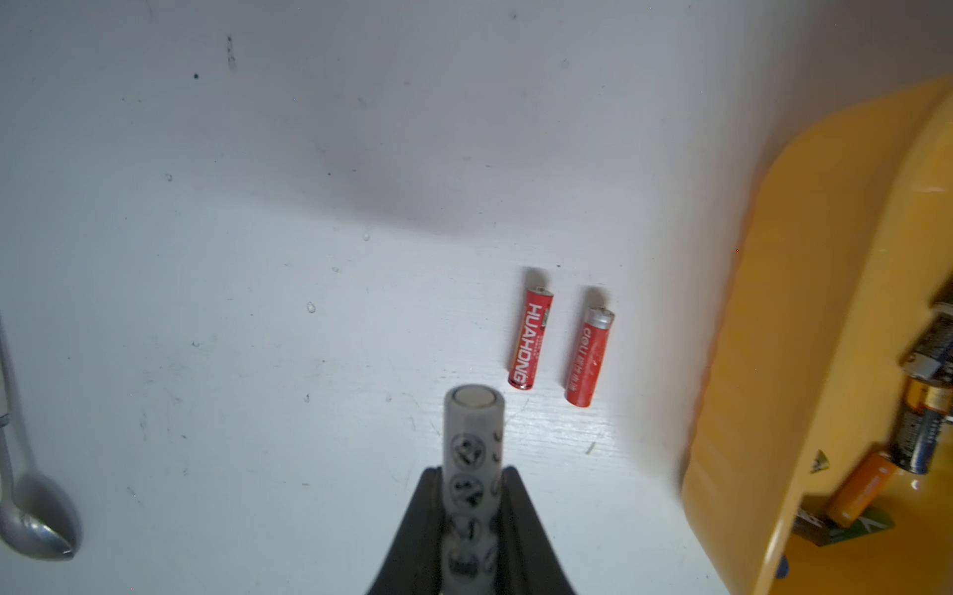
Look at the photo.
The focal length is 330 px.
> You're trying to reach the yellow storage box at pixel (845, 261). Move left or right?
right
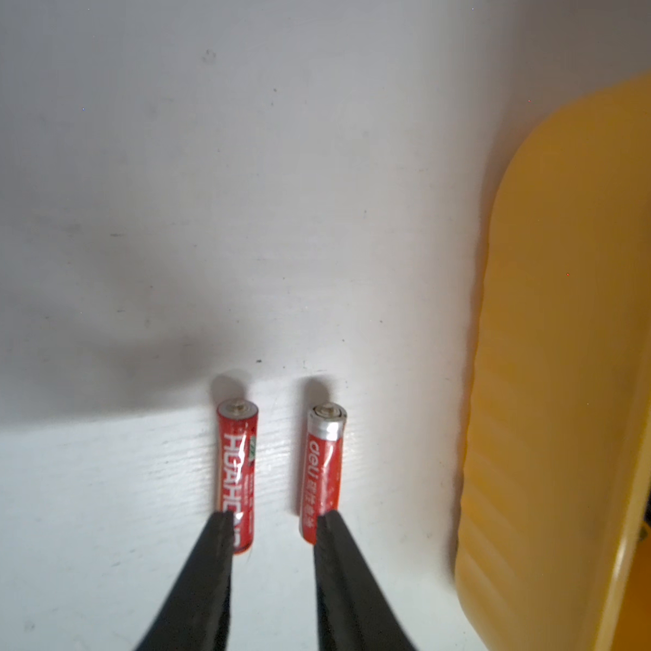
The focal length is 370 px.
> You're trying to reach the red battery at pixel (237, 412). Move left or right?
left
